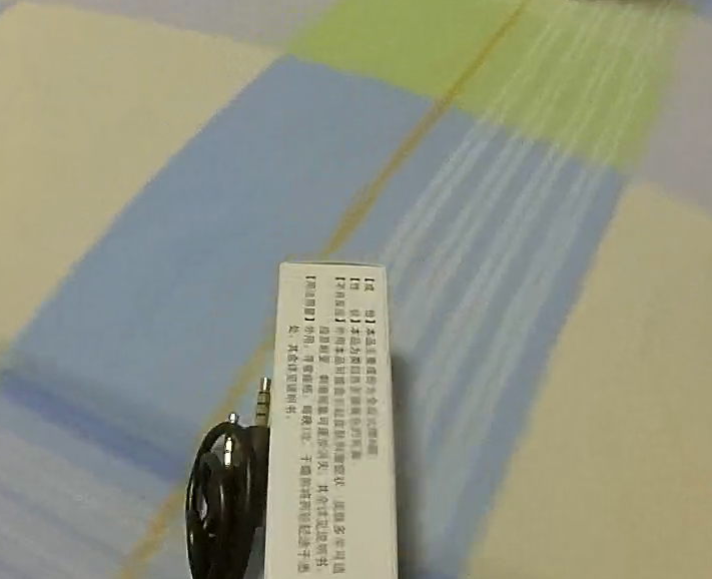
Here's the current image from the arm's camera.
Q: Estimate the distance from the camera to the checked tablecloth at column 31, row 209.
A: Approximately 23.5 centimetres.
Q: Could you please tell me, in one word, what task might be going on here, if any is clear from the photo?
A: Unclear
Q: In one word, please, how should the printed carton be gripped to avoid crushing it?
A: Gently
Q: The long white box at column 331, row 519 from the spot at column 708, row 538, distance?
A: I get 11.6 centimetres.
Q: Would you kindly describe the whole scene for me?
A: A white box printed with Chinese text lies on a fabric surface with large blue, green and cream blocks, white stripes and a thin yellow-brown line. Beside the box on its left is a coiled black cable with metal plugs. The picture is a little blurry, and no gripper is visible.
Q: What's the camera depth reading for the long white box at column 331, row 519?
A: Its depth is about 12.6 centimetres.
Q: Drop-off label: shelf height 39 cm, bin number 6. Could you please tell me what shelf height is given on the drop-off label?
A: The shelf height on the label is 39 cm.
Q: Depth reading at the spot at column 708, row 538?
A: Approximately 17.9 centimetres.
